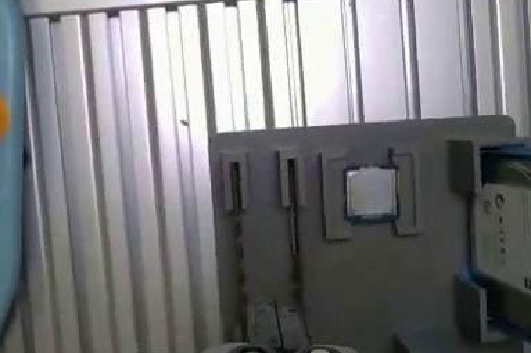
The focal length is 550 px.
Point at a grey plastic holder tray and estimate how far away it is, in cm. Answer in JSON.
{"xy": [376, 277], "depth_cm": 37.1}
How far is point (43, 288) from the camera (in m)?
0.38
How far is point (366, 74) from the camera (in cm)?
37.1
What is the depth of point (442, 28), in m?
0.37
